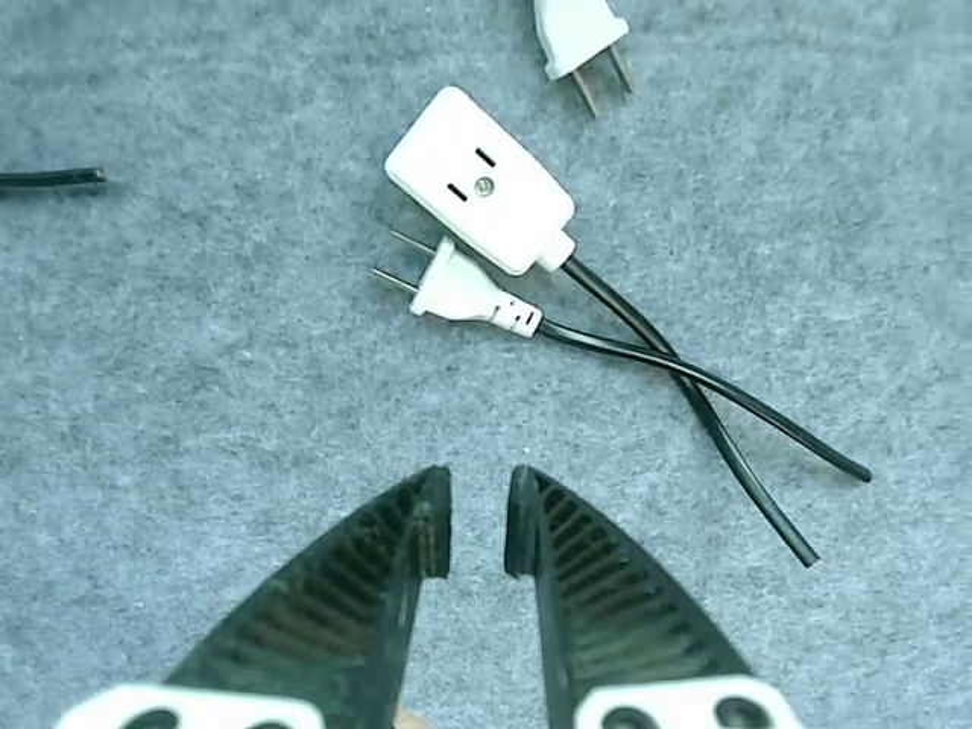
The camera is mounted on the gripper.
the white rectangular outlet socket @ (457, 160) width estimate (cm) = 3.0
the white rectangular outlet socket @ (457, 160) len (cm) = 4.9
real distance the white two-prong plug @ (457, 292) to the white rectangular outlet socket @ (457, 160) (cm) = 3.8
